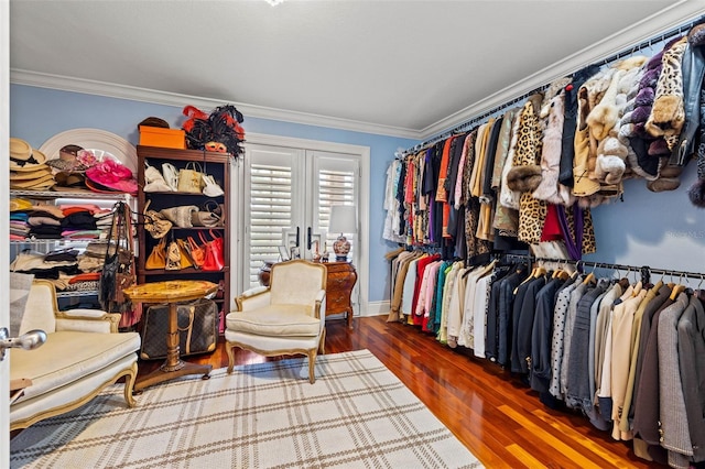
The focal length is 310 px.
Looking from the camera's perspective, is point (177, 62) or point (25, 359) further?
point (177, 62)

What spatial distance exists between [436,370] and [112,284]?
2.67 meters

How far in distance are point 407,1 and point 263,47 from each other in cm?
111

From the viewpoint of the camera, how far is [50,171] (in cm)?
255

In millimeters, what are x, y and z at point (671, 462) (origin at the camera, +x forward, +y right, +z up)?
(1499, 1534, -1100)

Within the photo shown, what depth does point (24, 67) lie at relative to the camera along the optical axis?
2.68m

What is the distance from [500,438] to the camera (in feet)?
5.76

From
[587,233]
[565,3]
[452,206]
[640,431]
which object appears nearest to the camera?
[640,431]

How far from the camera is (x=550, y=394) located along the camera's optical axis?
2.06 metres

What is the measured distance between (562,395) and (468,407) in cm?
58

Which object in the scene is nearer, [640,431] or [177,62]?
[640,431]

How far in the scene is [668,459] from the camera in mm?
1522

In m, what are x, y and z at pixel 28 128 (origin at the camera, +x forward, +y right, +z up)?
(2.84, -2.95, 0.97)

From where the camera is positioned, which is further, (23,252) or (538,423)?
(23,252)

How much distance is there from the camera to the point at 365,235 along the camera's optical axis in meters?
4.08

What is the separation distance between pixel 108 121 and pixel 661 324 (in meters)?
4.46

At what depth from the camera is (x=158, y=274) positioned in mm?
2996

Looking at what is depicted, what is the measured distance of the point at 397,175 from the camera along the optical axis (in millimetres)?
3900

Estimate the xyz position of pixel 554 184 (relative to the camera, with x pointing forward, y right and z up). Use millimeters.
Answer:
(2035, 1320, 327)

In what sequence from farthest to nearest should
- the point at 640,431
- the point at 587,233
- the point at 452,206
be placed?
the point at 452,206 → the point at 587,233 → the point at 640,431

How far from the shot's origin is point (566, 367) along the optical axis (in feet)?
6.27

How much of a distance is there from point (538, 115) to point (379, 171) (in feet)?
7.09

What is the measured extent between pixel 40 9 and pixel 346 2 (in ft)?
6.31
